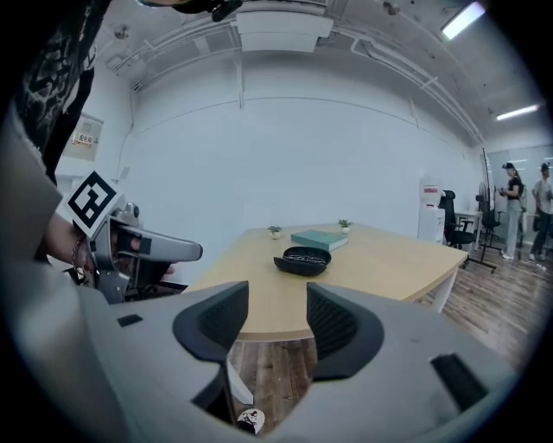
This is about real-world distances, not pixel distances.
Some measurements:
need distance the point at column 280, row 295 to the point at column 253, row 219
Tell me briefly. Just about 101.9cm.
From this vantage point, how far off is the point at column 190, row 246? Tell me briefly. Close to 14.8cm.
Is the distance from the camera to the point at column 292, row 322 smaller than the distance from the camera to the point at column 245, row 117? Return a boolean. True
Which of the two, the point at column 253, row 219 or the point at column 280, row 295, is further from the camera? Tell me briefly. The point at column 253, row 219, I'd say.
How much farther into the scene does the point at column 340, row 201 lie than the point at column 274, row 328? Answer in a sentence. I'd say 106.7cm.
